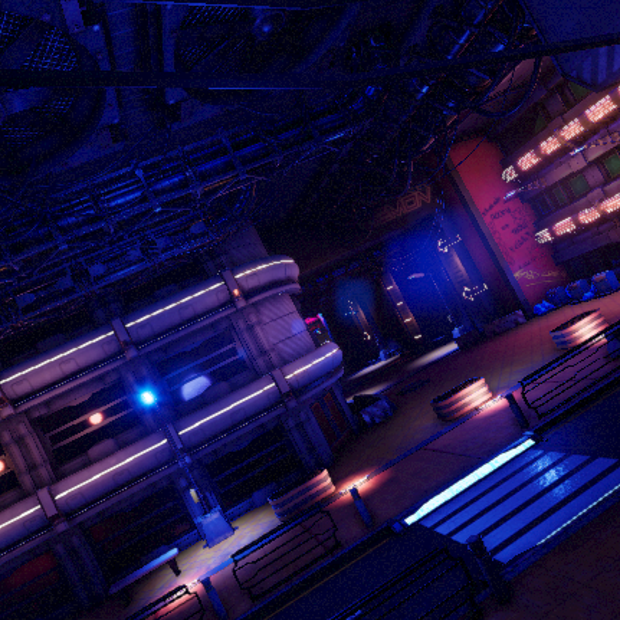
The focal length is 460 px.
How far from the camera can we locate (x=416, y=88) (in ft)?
59.9

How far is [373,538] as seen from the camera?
11.5m

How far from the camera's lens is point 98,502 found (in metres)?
16.2

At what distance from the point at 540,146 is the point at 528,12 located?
19.3 meters

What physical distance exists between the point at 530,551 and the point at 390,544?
3681 millimetres

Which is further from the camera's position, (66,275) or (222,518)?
(222,518)

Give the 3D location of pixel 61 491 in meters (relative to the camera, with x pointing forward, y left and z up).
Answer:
(15.58, 9.13, -6.65)

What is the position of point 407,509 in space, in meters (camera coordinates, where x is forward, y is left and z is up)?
(12.03, -2.51, -5.29)

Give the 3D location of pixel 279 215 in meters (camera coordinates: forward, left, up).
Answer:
(27.90, 1.95, 5.55)

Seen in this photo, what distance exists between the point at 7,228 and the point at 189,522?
42.4 feet

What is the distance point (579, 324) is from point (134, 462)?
18.6 m

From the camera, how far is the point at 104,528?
661 inches

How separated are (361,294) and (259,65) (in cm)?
3884

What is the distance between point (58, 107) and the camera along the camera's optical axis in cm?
984

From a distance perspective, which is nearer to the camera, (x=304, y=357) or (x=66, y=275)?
(x=66, y=275)

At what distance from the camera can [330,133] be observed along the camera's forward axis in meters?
13.6

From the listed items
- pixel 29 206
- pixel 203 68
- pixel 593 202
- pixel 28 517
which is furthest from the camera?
pixel 593 202

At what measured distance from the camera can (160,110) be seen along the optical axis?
11560 mm

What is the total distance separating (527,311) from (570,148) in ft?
32.0

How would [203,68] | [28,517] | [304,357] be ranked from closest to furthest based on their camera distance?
[203,68], [28,517], [304,357]

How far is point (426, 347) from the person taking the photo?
4101 cm

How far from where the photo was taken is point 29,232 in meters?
10.2

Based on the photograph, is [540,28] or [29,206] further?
[540,28]
